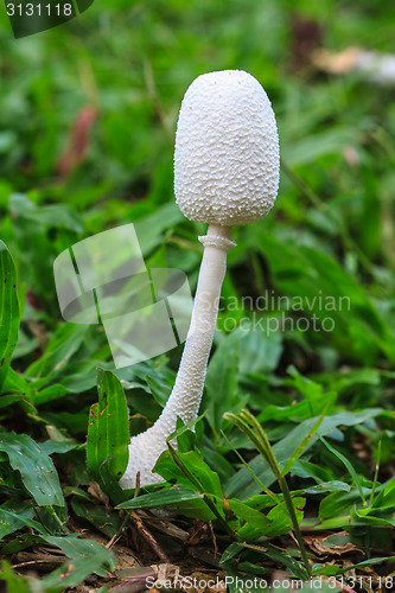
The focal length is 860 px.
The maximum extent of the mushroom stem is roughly 0.07 m.
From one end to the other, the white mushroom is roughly 0.10 m.
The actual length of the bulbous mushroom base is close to 0.02 m.
